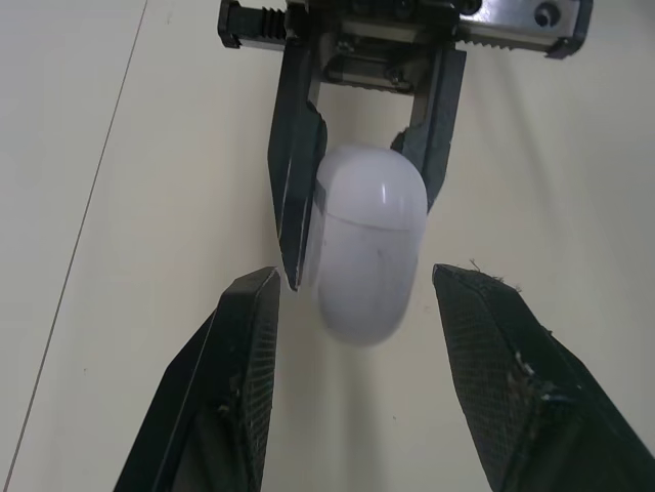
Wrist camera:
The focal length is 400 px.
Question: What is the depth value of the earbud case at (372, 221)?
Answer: 0.081 m

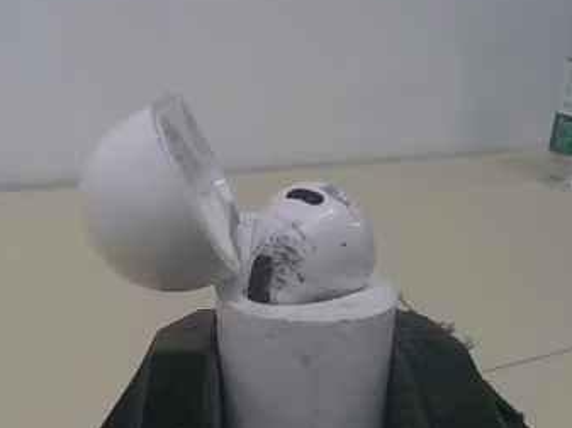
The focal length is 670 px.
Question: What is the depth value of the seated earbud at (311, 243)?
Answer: 0.073 m

